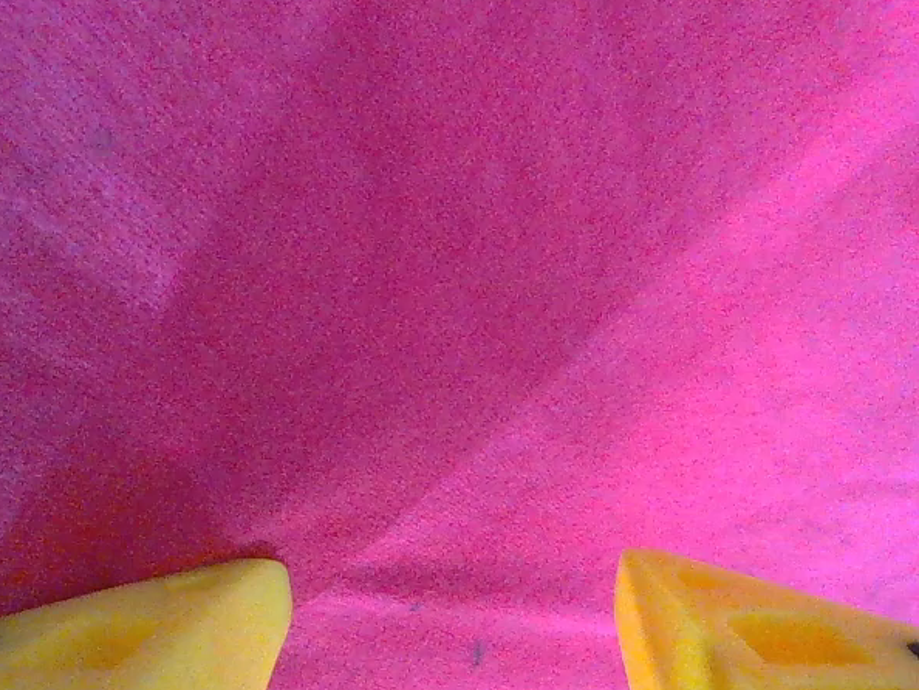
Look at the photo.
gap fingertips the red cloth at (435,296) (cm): 4.5
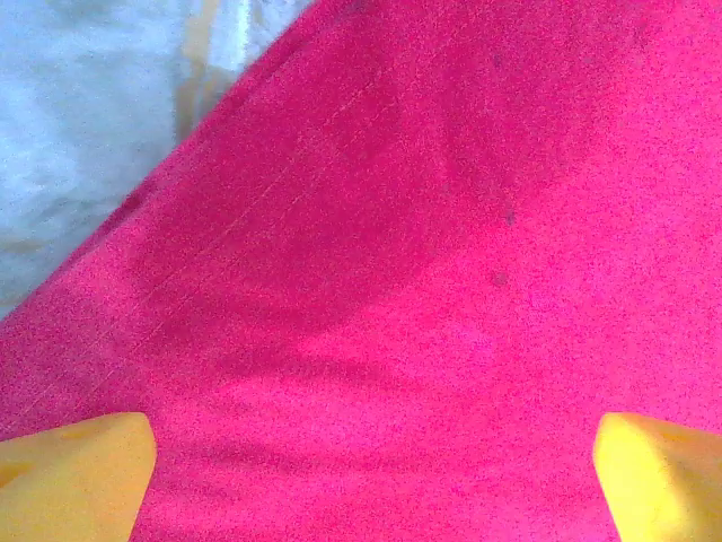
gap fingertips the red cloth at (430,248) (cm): 5.3
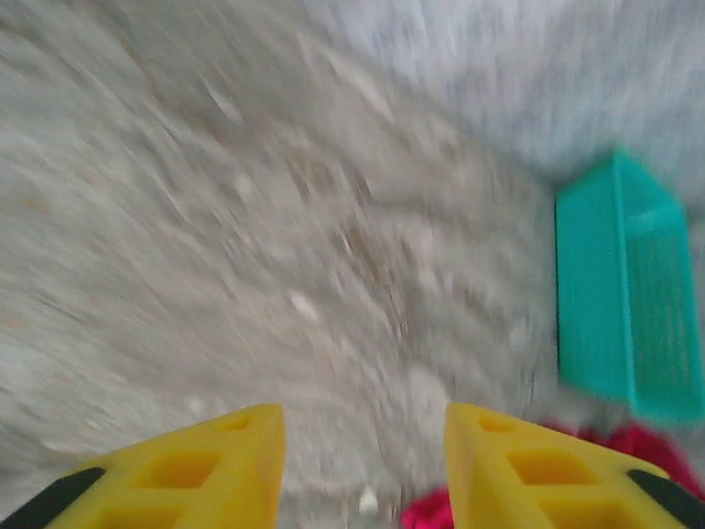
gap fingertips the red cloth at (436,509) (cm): 37.4
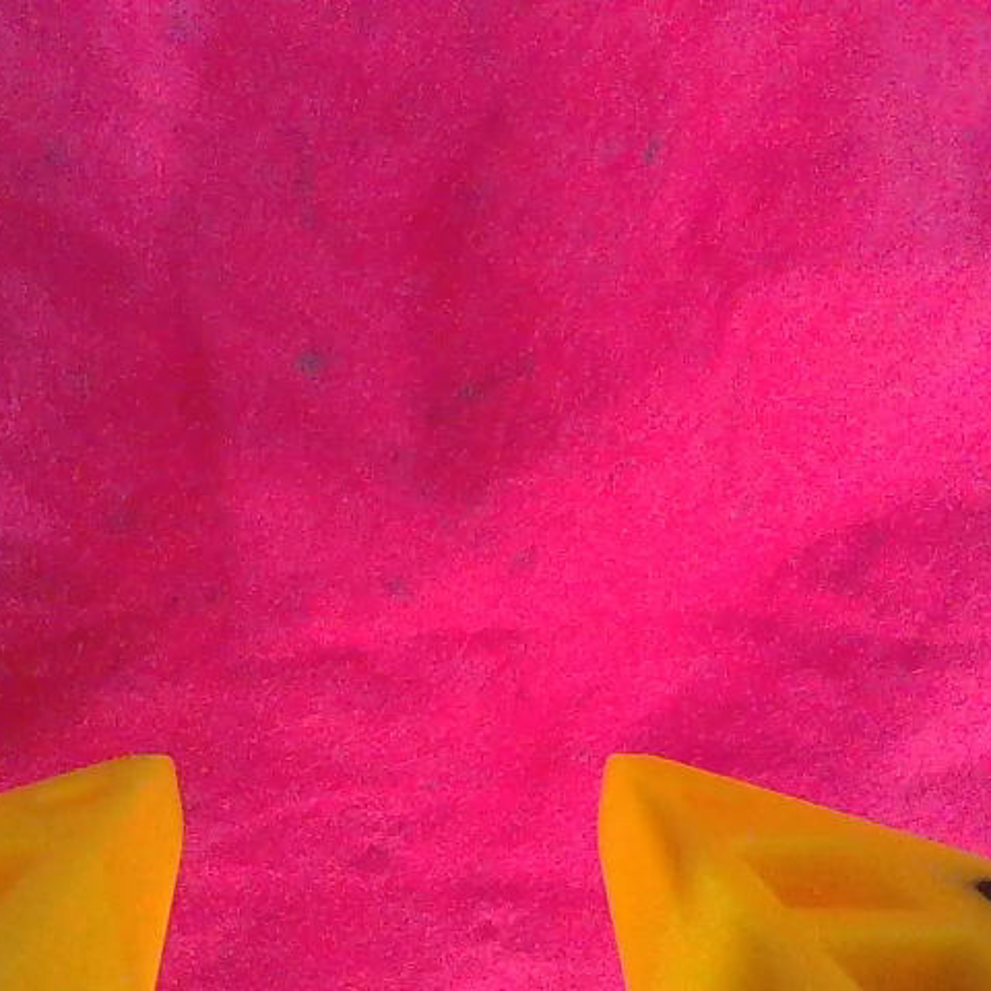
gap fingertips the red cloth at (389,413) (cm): 5.8
